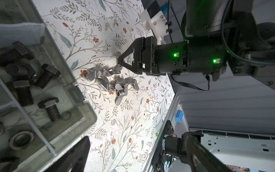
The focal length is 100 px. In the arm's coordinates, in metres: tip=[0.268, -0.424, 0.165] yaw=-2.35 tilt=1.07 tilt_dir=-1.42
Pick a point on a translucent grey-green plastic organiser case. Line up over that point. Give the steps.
Translucent grey-green plastic organiser case: pixel (89, 109)
Spot straight below the gripper: (80, 131)
Gap right in the picture ≈ -0.007 m (measured in the arm's xy plane; from this camera angle, the point appears right of the landing spot)
Gap up in the picture ≈ 0.034 m
Picture right, in the arm's axes = (cos(yaw), sin(yaw)) = (cos(-2.35), sin(-2.35)) = (-0.703, -0.711)
Picture up, in the arm's axes = (-sin(yaw), cos(yaw)) = (0.711, -0.703)
Move = gap right · picture right + gap up · picture up = -0.007 · (-0.703, -0.711) + 0.034 · (0.711, -0.703) = (0.029, -0.019) m
New position = tip + move = (0.268, -0.424) + (0.029, -0.019) = (0.297, -0.443) m
Distance to move = √(0.029² + (-0.019)²) = 0.035 m
Lined up before the move (within 0.02 m)? 0.035 ≥ 0.02, so no
